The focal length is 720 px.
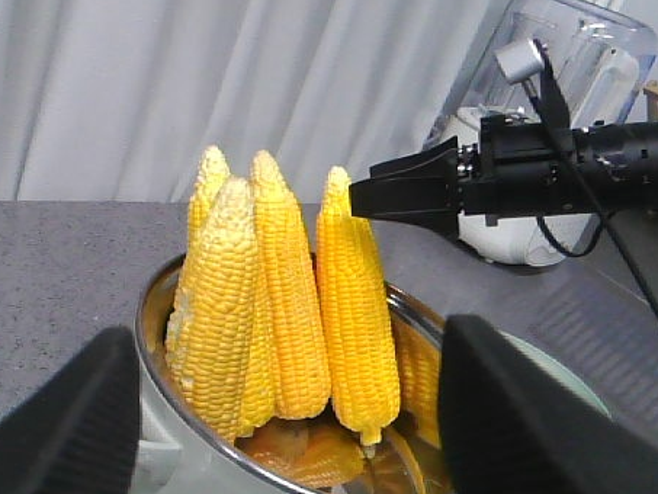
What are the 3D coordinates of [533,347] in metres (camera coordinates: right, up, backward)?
(0.221, -0.108, -0.812)

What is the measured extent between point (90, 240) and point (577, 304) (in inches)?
26.31

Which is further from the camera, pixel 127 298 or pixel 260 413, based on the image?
pixel 127 298

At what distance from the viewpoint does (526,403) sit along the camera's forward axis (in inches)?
3.66

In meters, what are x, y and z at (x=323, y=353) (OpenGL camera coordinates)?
(-0.004, -0.073, -0.502)

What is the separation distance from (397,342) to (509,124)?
17.7 cm

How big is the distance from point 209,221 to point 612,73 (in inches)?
28.87

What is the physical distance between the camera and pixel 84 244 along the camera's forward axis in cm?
72.1

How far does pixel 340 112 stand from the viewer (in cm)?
95.4

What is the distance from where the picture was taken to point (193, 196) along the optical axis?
46.0 cm

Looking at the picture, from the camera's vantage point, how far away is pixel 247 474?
1.127 feet

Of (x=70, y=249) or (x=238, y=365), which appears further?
(x=70, y=249)

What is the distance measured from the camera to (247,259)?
15.56 inches

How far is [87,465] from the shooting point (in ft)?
0.302

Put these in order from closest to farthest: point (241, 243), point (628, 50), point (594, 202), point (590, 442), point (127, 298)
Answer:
point (590, 442) < point (241, 243) < point (594, 202) < point (127, 298) < point (628, 50)

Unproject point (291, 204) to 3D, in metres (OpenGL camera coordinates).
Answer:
(-0.026, 0.029, -0.494)

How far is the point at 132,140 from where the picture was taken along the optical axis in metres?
0.784

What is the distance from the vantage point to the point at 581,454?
3.23 inches

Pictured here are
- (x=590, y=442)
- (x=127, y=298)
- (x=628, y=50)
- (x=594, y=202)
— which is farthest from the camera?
(x=628, y=50)

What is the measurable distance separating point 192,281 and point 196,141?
0.458 meters

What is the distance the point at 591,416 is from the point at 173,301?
0.379 m

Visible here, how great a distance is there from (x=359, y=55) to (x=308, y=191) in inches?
7.97

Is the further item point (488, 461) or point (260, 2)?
point (260, 2)
